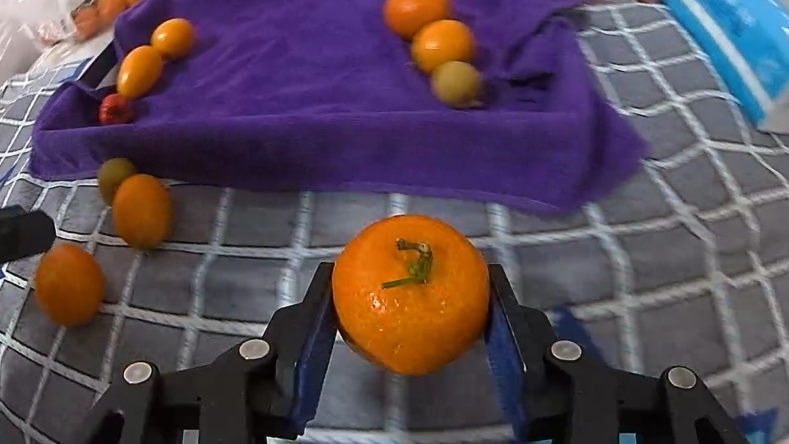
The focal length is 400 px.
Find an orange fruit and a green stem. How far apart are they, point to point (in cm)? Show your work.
Orange fruit: at (411, 315), depth: about 8.8 cm
Green stem: at (419, 271), depth: about 9.2 cm
Gap across the image: about 1.0 cm
Depth gap = 9.2 - 8.8 = 0.4 cm
Straight-line distance = sqrt(gap across the image^2 + depth gap^2) = sqrt(1.0^2 + 0.4^2) = 1.1 cm
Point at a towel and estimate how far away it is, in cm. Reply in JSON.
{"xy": [296, 89], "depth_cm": 22.4}
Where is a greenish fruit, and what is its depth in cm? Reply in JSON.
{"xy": [112, 172], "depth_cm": 16.8}
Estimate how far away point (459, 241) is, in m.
0.10
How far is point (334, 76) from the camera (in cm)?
22.8
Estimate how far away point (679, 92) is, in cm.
19.8
